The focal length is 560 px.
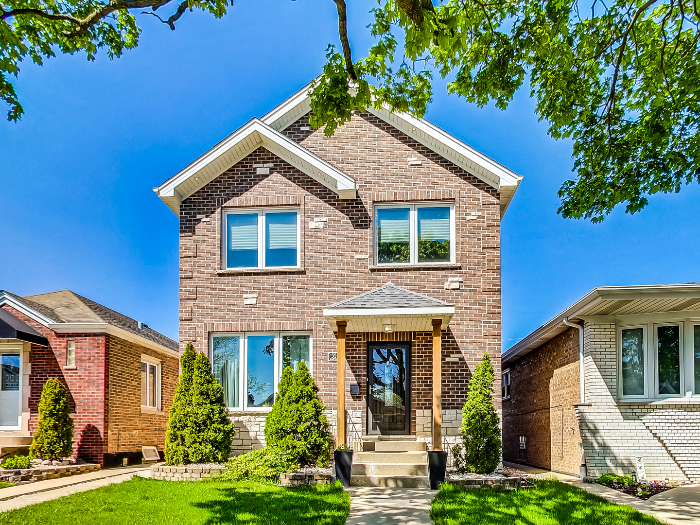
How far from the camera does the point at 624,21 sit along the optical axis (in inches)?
282

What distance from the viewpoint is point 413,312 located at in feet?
34.8

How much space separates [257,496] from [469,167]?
817cm

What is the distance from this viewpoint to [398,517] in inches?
291

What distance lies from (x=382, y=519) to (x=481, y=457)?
3.80 metres

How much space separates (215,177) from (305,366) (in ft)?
16.6

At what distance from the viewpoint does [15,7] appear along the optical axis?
6261 mm

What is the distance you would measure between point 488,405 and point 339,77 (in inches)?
270

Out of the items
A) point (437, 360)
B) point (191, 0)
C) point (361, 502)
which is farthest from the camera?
point (437, 360)

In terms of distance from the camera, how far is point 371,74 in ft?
25.2

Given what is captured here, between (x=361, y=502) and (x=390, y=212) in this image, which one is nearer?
(x=361, y=502)

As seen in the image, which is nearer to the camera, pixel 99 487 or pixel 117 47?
pixel 117 47

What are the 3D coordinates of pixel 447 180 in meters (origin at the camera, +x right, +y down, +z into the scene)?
(2.23, -1.88, 12.71)

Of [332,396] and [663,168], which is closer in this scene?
[663,168]

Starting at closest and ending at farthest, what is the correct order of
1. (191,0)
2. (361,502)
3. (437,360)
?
(191,0)
(361,502)
(437,360)

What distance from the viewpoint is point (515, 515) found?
7.46 meters

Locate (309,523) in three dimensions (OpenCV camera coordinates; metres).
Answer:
(-0.50, 3.24, 6.91)

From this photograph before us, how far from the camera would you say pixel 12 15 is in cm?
587

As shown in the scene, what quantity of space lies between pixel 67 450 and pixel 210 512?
21.9 ft

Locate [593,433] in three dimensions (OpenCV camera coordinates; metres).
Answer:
(4.89, 3.44, 11.14)

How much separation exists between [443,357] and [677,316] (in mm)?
4713

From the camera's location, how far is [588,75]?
7659 millimetres

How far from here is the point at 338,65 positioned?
23.2 feet
